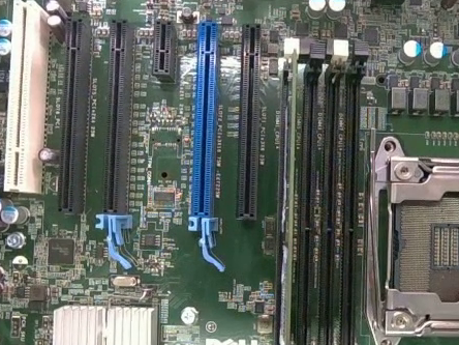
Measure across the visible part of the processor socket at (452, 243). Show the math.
Actual span ≈ 8.4 cm
Endpoints: (451, 336), (454, 159)
Span in pixels = √((454 − 451)² + (336 − 159)²) = 177 px
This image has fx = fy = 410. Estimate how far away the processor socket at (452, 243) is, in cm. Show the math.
Depth = focal length × actual span / span in pixels = 410 × 8.4 / 177 = 19.5 cm
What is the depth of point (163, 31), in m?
0.190
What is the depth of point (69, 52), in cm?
18.8
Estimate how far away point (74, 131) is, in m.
0.190
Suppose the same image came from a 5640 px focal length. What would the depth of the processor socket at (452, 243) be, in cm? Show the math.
Depth = focal length × actual span / span in pixels = 5640 × 8.4 / 177 = 267.7 cm
